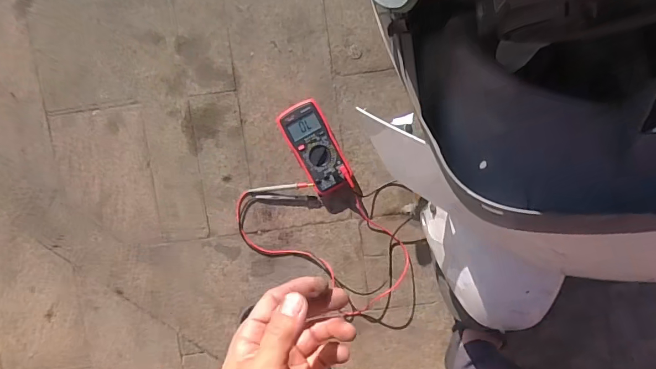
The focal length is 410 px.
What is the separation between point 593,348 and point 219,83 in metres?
0.973

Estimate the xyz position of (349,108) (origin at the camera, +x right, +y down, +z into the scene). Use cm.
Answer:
(4.5, -15.5, 83.9)

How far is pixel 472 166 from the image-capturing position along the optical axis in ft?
1.019

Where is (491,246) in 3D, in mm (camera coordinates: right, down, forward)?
(188, 71, 473)

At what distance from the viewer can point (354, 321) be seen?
0.875 m

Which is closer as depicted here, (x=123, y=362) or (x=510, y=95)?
(x=510, y=95)

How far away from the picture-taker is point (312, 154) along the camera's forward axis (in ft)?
2.692

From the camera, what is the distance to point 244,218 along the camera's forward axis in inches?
34.23

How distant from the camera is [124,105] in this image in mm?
870

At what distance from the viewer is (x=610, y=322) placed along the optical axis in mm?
883

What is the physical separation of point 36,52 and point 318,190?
2.166 feet

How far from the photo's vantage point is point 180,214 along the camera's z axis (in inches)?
34.52

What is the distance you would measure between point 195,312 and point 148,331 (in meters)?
0.111

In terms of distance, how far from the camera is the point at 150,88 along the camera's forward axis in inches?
33.77

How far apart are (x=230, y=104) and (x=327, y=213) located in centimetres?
30.2

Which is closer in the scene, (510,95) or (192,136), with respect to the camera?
(510,95)

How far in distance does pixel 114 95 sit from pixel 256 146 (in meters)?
0.324

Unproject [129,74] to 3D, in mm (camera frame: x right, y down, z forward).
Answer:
(-417, -230, 862)

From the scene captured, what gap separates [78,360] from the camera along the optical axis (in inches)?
36.06

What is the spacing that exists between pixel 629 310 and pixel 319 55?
84.5cm

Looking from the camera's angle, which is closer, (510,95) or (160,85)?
(510,95)
